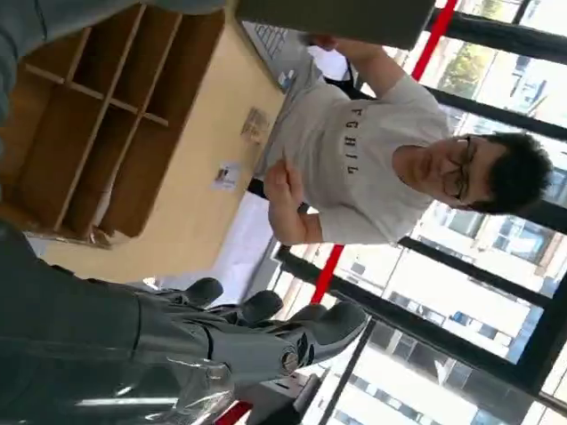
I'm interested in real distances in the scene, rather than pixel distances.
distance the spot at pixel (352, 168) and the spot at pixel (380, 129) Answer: 11.2cm
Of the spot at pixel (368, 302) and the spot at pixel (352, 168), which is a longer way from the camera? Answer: The spot at pixel (368, 302)
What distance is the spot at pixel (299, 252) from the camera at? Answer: 410.6cm
